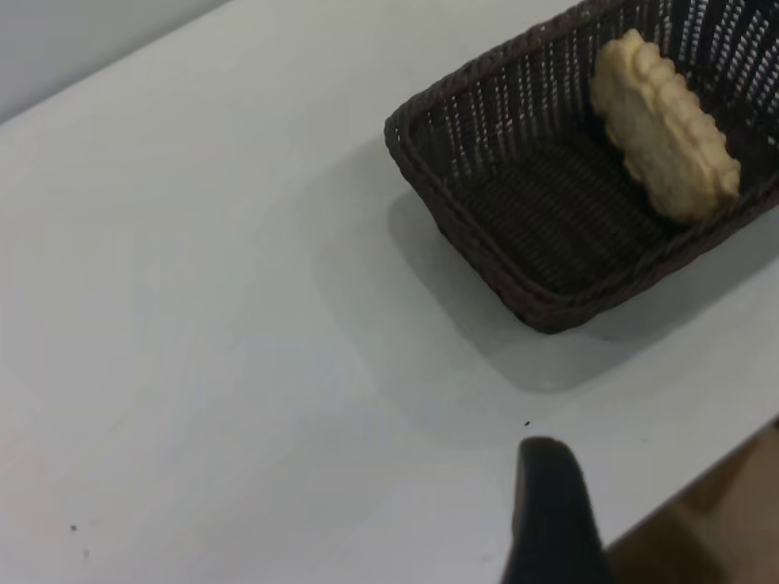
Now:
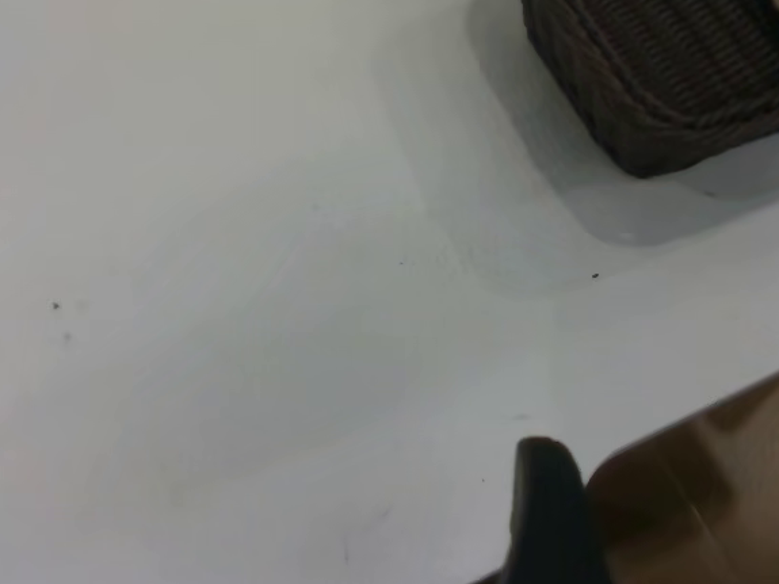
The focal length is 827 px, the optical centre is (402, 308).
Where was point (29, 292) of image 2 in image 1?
[51, 518]
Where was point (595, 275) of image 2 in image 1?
[527, 423]
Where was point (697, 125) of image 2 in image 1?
[575, 302]
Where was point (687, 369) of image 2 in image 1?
[615, 492]
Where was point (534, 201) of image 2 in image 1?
[467, 367]
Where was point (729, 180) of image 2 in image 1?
[622, 325]
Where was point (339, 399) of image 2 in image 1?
[329, 568]
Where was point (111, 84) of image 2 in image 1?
[100, 324]
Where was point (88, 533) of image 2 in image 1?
out of view
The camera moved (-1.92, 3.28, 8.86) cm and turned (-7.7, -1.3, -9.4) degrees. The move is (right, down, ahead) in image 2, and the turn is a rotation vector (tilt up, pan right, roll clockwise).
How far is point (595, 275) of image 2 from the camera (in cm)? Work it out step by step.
In image 1: (527, 423)
Lens distortion: small
Without the rotation = (527, 423) rotated by (7.7, 1.3, 9.4) degrees = (533, 332)
Shift in x = 533 - 595 = -62 px
Pixels from centre = 533 - 402 = 131 px
Depth = (focal length · move right - pixels from centre · move ahead) / shift = (827 · (-1.92) - 131 · 8.86) / (-62) = (-1587.84 - 1160.66) / (-62) = -2748.5 / (-62) = 44.3 cm
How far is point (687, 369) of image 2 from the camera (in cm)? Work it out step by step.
In image 1: (615, 492)
Lens distortion: small
Without the rotation = (615, 492) rotated by (7.7, 1.3, 9.4) degrees = (606, 412)
Shift in x = 606 - 687 = -81 px
Pixels from centre = 606 - 402 = 204 px
Depth = (focal length · move right - pixels from centre · move ahead) / shift = (827 · (-1.92) - 204 · 8.86) / (-81) = (-1587.84 - 1807.44) / (-81) = -3395.28 / (-81) = 41.9 cm
